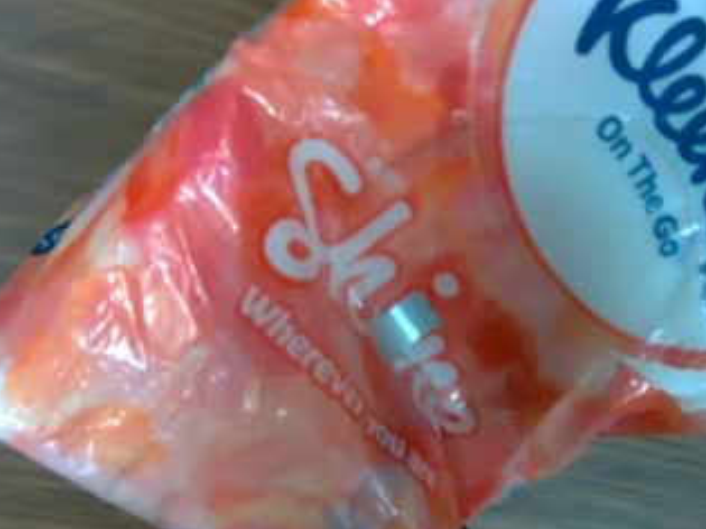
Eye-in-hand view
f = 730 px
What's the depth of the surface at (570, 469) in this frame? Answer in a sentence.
It's about 0.115 metres away.
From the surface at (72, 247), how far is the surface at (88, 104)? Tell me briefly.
Straight line: 0.034 metres.
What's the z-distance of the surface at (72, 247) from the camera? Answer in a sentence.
It's 0.062 metres away.
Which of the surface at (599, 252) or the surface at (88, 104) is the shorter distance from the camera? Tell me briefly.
The surface at (599, 252).
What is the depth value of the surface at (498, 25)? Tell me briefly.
0.058 metres, roughly.
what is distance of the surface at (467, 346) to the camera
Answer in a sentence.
The depth is 0.065 metres.
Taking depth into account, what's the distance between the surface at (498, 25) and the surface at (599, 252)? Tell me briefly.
Around 0.021 metres, point to point.
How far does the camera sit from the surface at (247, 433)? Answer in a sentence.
That's 0.060 metres.
